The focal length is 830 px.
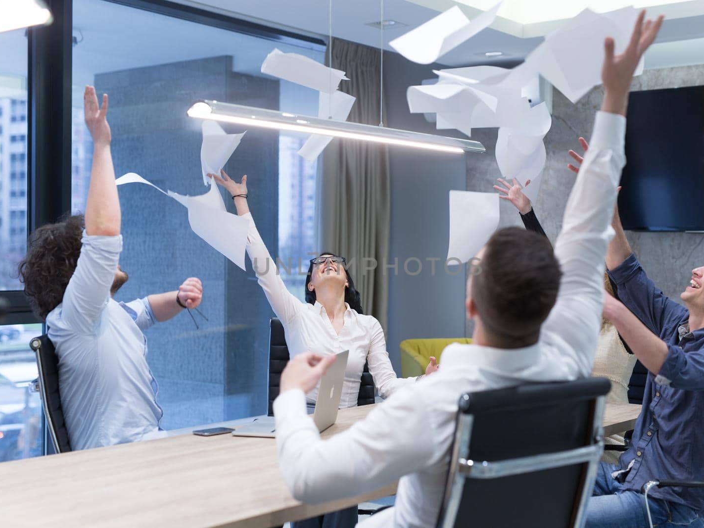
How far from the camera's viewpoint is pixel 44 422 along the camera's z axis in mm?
4183

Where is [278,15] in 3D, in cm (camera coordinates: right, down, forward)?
(-42, -142, 476)

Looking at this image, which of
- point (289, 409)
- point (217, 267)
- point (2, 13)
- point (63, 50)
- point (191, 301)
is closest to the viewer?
point (289, 409)

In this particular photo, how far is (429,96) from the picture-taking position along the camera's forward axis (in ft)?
7.87

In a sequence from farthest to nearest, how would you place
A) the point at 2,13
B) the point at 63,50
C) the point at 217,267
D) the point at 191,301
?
the point at 217,267 → the point at 63,50 → the point at 191,301 → the point at 2,13

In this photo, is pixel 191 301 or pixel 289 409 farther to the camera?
pixel 191 301

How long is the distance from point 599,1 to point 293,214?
7.59ft

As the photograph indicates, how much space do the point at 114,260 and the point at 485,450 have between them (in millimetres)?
1384

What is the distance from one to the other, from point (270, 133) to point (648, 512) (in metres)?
3.57

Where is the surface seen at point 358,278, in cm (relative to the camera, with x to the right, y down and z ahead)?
(4, 10, 576)

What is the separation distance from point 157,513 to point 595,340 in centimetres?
102

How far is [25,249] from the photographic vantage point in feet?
13.3

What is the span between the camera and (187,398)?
4896mm

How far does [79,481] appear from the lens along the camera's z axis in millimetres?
2117

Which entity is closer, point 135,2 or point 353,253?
point 135,2

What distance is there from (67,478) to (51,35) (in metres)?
2.66

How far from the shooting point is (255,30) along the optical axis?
203 inches

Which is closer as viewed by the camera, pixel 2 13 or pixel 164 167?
pixel 2 13

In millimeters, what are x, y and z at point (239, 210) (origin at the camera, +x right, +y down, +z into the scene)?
(-451, -216, 3338)

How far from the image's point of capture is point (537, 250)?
4.85 ft

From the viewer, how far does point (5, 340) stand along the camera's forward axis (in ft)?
13.1

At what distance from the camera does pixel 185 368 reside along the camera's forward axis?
4877mm

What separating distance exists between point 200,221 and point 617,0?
329cm
